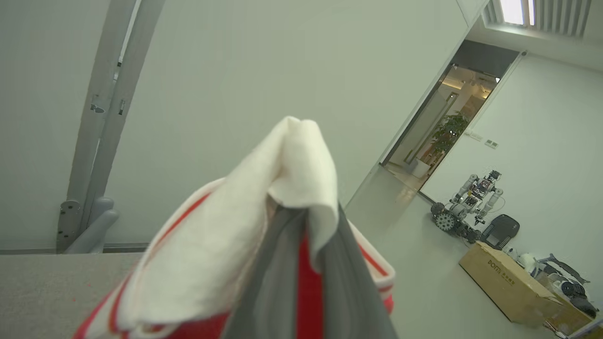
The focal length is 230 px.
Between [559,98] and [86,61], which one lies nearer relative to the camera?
[86,61]

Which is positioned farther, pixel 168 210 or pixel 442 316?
pixel 442 316

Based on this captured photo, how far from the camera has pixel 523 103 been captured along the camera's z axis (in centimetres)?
333.8

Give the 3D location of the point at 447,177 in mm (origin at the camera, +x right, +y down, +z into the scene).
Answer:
(2519, 274, 3970)

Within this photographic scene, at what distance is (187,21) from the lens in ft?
1.52

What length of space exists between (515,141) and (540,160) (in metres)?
0.41

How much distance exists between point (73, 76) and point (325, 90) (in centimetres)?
60.5

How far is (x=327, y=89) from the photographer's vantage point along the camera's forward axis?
74.3 cm

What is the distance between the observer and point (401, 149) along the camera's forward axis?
5019 mm

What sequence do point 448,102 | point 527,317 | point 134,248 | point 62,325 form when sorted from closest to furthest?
point 62,325
point 134,248
point 527,317
point 448,102

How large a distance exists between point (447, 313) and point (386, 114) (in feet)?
4.23

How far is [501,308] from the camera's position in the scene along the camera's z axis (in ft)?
5.44

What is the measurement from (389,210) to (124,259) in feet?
8.51

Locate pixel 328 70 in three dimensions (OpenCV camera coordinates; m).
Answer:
(0.081, -0.280, 0.708)

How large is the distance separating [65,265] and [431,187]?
469.1cm

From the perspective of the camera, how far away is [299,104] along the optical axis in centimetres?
71.6

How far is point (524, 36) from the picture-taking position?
2.96 metres

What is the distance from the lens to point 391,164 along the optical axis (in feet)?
16.90

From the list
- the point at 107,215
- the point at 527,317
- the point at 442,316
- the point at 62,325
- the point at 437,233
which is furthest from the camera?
the point at 437,233

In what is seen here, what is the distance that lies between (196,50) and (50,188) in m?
0.44

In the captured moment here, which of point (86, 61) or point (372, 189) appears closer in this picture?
point (86, 61)

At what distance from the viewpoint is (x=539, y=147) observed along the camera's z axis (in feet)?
10.28

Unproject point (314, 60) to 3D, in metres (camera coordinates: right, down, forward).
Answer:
(0.035, -0.293, 0.664)
